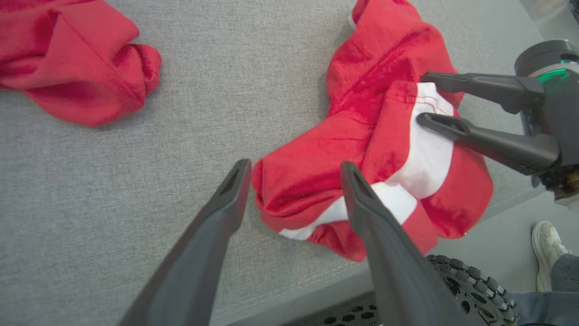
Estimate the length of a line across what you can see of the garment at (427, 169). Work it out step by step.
Actual size: about 12.8 cm
Edges: (328, 108), (485, 206)
Size in the image = sqrt((485 - 328)^2 + (206 - 108)^2) = 185 px
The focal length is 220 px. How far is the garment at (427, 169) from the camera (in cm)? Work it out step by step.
Distance = focal length * actual size / size in the image = 220 * 12.8 / 185 = 15.2 cm
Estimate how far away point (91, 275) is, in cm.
12.7
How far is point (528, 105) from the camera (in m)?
0.155
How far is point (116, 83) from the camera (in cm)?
11.4
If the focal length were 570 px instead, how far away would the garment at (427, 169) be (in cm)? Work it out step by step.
Distance = focal length * actual size / size in the image = 570 * 12.8 / 185 = 39.4 cm
